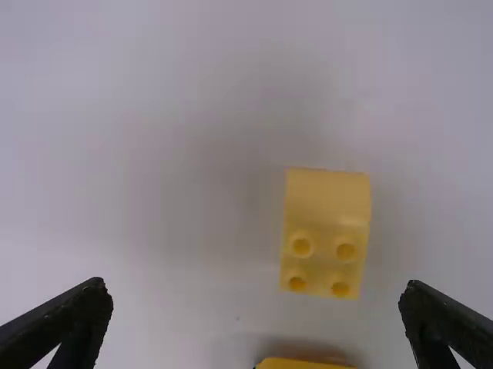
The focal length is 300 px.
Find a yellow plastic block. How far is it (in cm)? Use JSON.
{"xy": [327, 204], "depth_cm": 10.4}
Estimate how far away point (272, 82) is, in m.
0.117
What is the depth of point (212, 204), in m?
0.137
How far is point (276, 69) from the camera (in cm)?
11.6
